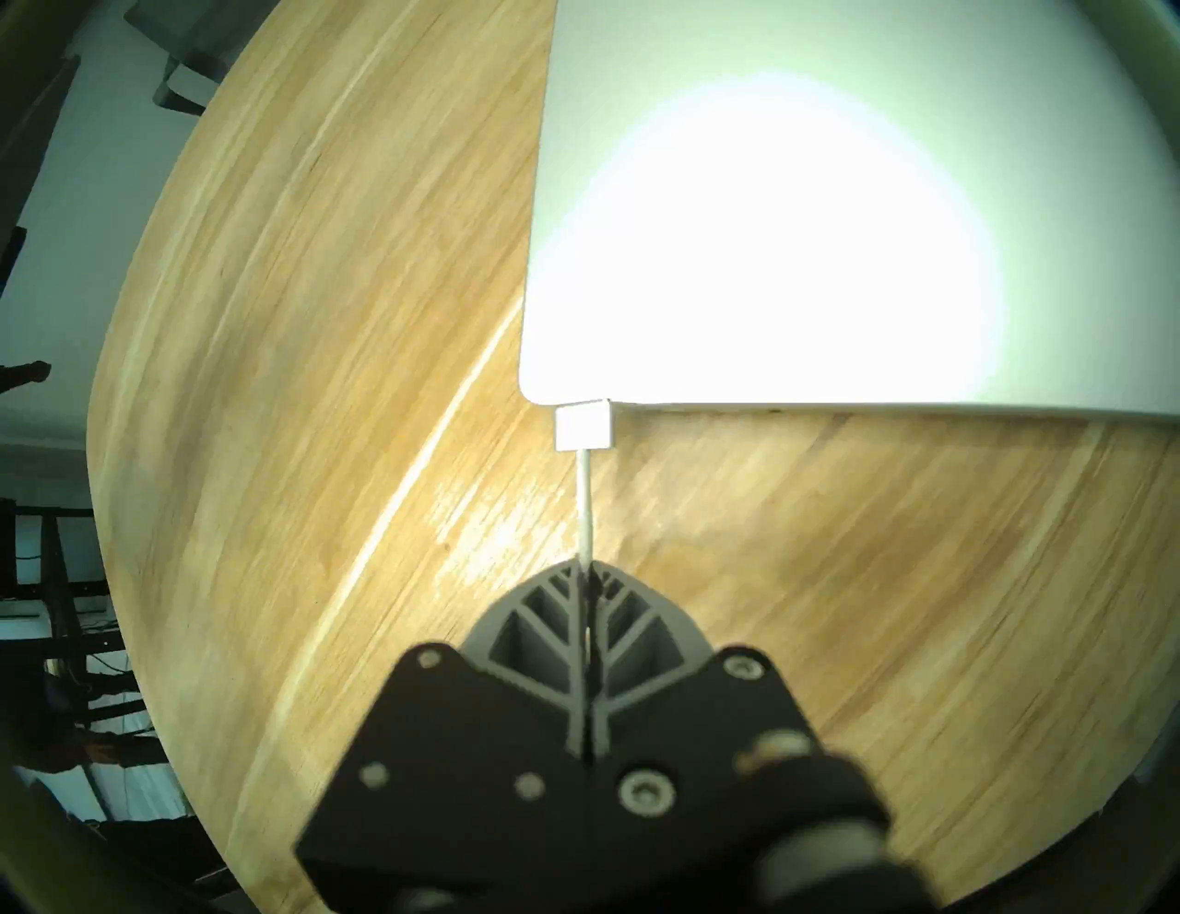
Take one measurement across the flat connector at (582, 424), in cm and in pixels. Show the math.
Physical size ≈ 1.3 cm
Edge pixels: (581, 403), (584, 449)
Size in pixels = √((584 − 581)² + (449 − 403)²) = 46 px
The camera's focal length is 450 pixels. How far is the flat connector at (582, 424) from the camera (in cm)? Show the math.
Depth = focal length × physical size / size in pixels = 450 × 1.3 / 46 = 12.7 cm
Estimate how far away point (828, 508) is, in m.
0.12
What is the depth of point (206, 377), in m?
0.26
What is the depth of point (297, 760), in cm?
19.5
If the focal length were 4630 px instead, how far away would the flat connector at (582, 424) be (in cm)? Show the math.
Depth = focal length × physical size / size in pixels = 4630 × 1.3 / 46 = 130.8 cm
